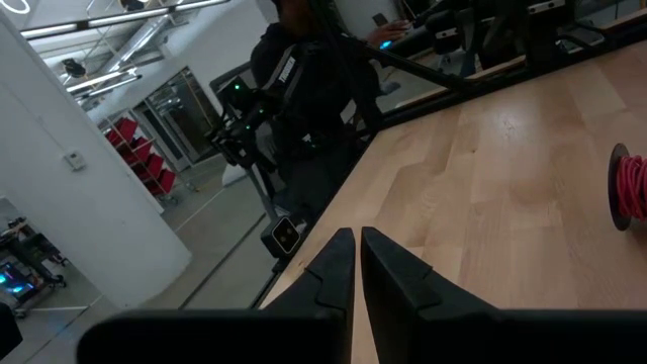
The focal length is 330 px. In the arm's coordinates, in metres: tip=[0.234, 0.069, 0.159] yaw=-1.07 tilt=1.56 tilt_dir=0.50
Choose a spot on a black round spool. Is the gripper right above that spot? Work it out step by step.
Black round spool: at (621, 220)
Going straight down, the gripper lands: below the image
Error right in the image ≈ 0.171 m
Error up in the image ≈ 0.133 m
Image right, in the arm's axes = (cos(yaw), sin(yaw)) = (cos(-1.07), sin(-1.07)) = (0.480, -0.877)
Image up, in the arm's axes = (-sin(yaw), cos(yaw)) = (0.877, 0.480)
Move = error right × image right + error up × image up = 0.171 × (0.480, -0.877) + 0.133 × (0.877, 0.480) = (0.199, -0.086) m
Goal = tip + move = (0.234, 0.069) + (0.199, -0.086) = (0.433, -0.017) m
Distance to move = √(0.199² + (-0.086)²) = 0.217 m
Lined up (within 0.02 m)? 0.217 ≥ 0.02, so no
